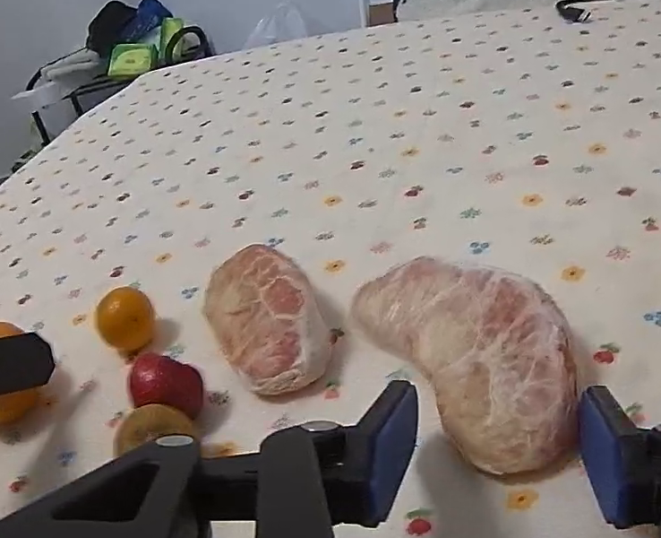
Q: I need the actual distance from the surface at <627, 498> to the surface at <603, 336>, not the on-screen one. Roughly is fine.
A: 4 in.
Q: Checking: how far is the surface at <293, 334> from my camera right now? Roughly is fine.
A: 8 in.
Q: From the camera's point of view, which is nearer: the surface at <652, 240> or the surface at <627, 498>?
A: The surface at <627, 498>.
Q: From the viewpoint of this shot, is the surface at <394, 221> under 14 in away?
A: Yes.
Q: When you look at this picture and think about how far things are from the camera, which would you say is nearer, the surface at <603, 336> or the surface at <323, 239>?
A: The surface at <603, 336>.
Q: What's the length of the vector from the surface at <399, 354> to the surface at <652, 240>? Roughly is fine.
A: 4 in.
